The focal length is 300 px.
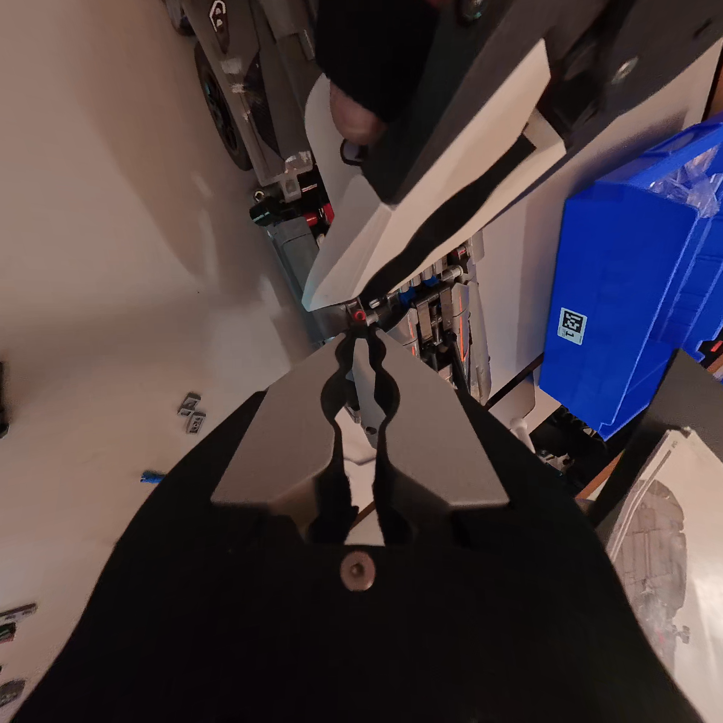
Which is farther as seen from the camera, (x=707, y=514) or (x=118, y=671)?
(x=707, y=514)

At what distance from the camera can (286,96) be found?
115 mm

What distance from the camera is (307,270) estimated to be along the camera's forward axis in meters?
0.146

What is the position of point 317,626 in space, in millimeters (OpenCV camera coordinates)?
(-6, 38, 43)

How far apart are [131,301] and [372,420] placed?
0.157m

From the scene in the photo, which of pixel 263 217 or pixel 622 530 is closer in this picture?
pixel 263 217

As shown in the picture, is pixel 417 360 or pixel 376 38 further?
pixel 417 360

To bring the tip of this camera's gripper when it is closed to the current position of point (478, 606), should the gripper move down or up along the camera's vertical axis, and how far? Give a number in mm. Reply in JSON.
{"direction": "down", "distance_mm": 52}

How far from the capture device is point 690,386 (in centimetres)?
21.3

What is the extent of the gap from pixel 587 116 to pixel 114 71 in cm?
17.7

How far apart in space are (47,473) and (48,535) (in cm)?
5.4

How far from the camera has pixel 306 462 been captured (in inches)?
2.82

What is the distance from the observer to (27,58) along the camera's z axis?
0.112 meters

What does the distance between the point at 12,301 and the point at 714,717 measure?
402mm

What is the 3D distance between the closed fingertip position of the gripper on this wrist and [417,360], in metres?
0.049

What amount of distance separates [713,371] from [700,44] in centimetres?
205.0

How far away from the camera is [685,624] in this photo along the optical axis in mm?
162

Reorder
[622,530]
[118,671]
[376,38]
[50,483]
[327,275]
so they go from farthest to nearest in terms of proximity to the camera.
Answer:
1. [50,483]
2. [622,530]
3. [327,275]
4. [376,38]
5. [118,671]

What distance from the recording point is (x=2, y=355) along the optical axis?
147mm

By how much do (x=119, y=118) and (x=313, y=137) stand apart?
3.84 inches

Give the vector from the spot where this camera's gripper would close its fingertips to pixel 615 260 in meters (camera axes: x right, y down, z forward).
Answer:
(0.226, -0.075, 0.118)

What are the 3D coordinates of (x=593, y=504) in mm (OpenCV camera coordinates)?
(142, 87, 186)

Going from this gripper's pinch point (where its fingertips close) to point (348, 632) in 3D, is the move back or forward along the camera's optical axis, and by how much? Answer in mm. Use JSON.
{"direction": "back", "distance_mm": 109}

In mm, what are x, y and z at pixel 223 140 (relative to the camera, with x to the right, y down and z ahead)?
(-66, -106, 145)

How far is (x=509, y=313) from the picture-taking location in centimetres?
33.1

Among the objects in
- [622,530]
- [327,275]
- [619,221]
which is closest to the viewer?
[327,275]

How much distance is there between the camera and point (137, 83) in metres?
0.128
